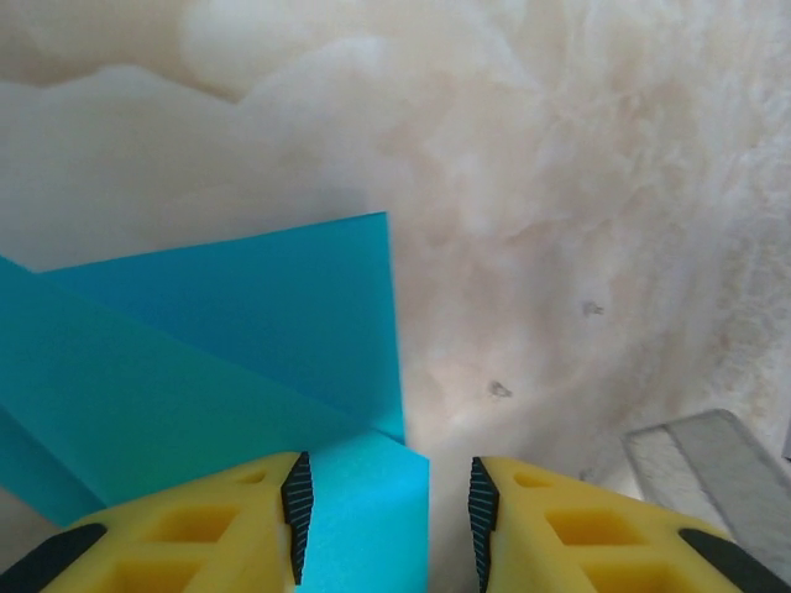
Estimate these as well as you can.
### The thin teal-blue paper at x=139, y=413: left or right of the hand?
left

